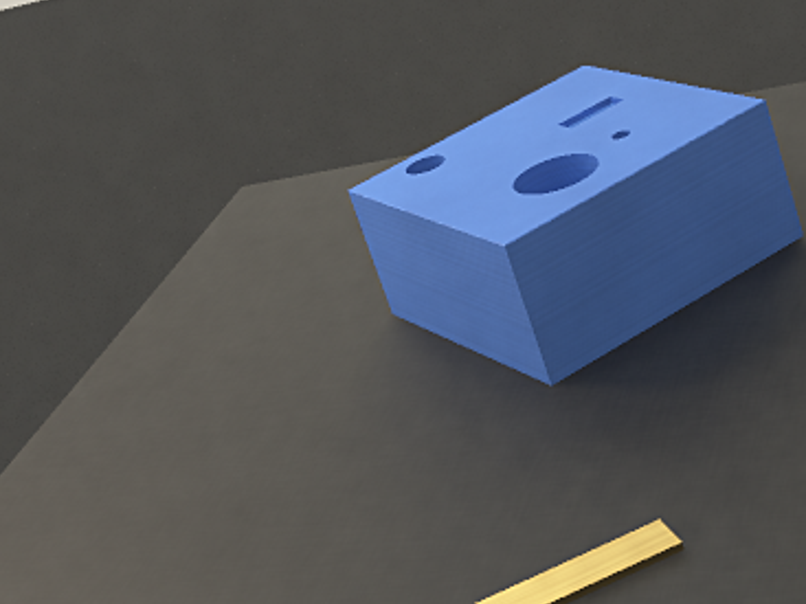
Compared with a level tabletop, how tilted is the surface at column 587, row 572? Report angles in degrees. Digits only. 1
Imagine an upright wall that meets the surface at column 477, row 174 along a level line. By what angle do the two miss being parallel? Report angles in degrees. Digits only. 90
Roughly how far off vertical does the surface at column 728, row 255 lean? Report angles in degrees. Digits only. 0
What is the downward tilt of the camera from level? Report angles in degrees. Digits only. 23
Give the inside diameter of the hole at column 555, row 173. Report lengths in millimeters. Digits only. 38
